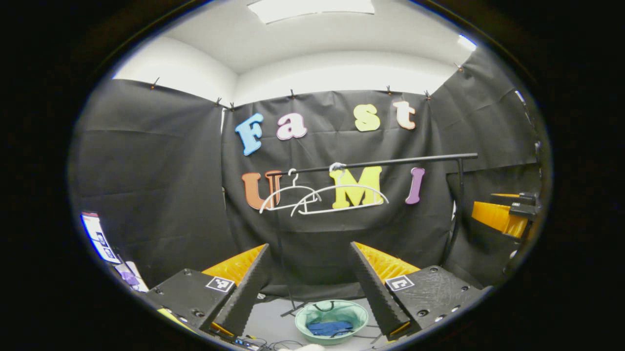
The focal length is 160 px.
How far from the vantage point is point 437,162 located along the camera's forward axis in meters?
0.799

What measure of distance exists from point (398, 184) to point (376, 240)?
0.445 meters

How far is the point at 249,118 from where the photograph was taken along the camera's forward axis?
106.8 centimetres

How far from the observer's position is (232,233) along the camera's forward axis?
972mm

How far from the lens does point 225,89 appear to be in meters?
1.542

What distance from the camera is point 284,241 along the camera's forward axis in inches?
37.74

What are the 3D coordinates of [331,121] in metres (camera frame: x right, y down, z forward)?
(0.135, -0.443, 1.001)

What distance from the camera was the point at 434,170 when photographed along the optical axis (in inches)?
31.68

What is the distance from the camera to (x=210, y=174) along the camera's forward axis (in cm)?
90.0

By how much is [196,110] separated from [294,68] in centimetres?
147.4

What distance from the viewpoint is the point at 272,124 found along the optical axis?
1049 millimetres

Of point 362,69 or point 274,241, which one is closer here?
point 274,241

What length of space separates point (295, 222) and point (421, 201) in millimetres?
845

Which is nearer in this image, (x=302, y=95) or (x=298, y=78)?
(x=302, y=95)

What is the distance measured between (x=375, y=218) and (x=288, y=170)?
656 millimetres

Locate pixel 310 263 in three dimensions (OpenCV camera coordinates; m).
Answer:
(-0.006, 0.676, 0.926)
